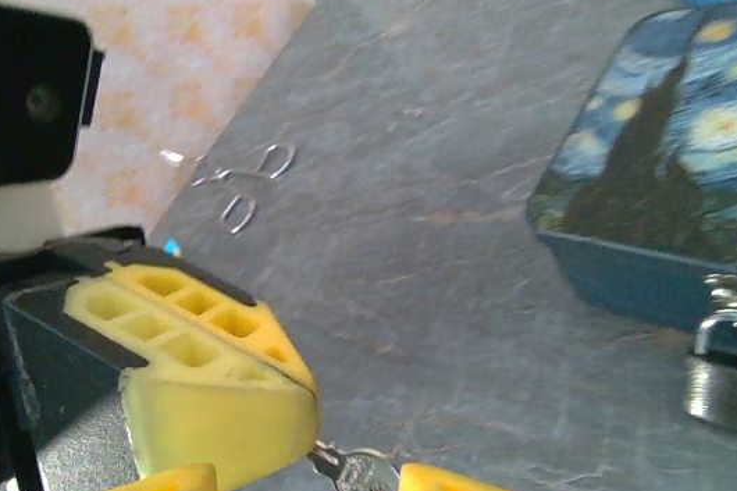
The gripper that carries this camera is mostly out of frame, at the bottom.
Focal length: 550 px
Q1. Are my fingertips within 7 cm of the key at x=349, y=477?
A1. Yep

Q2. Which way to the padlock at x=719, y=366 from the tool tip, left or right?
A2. right

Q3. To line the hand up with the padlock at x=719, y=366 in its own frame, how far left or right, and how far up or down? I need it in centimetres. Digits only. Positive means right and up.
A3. 16.0, -4.8

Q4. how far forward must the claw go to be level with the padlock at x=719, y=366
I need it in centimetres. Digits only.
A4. 10.6

